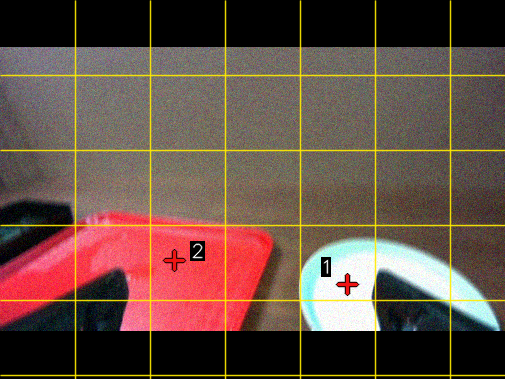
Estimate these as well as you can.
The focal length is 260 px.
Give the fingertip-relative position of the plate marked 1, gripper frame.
12 centimeters to the right, 17 centimeters down and 17 centimeters forward
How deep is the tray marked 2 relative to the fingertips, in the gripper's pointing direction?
24 centimeters
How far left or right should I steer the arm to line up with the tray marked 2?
12 centimeters to the left
